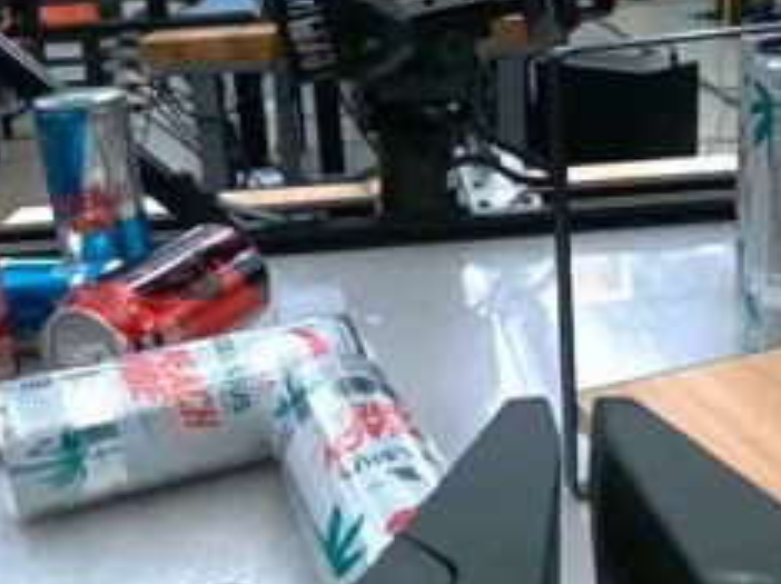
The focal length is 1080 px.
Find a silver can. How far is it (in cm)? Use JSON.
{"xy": [85, 118], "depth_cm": 60.3}
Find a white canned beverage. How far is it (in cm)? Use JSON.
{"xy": [135, 422], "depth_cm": 42.2}
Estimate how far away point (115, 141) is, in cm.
61.8
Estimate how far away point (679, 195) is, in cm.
81.4
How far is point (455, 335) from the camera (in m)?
0.595
